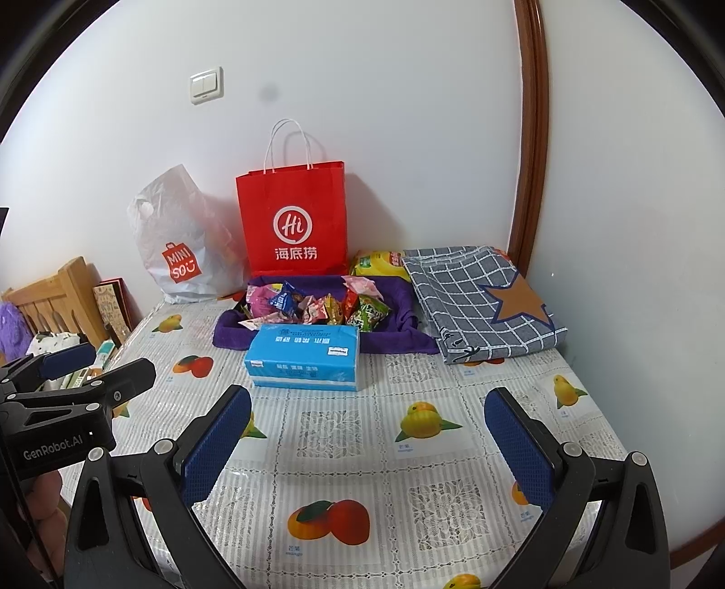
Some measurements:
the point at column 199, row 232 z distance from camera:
19.6 in
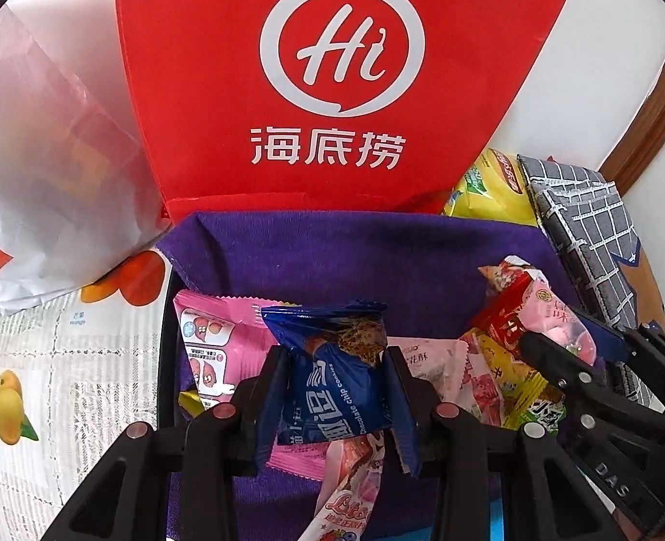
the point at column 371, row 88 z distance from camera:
5.5 in
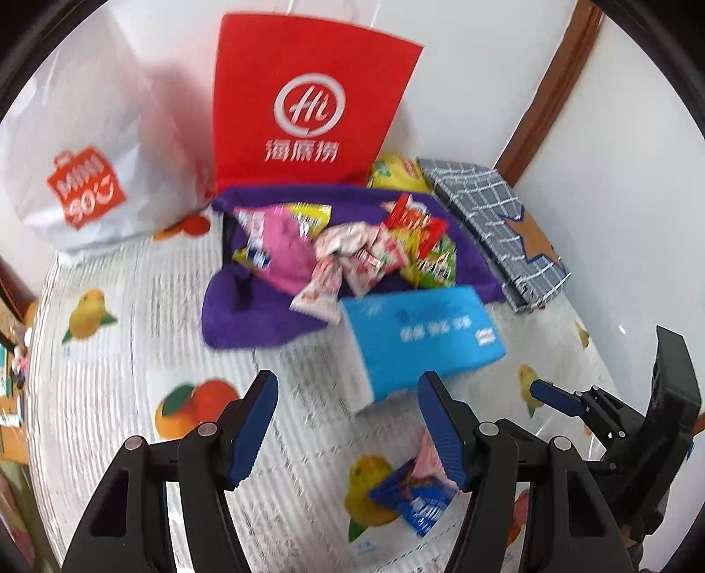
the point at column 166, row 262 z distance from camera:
10.4 in
